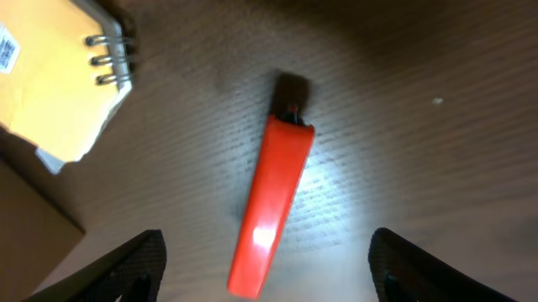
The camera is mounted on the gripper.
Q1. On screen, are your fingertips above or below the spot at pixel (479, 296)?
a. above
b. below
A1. a.

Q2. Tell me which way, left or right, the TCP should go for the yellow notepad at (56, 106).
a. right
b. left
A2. b.

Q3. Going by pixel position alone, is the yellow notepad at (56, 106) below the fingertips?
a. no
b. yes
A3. a.

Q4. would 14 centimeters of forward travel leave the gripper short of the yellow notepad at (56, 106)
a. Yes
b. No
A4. b.

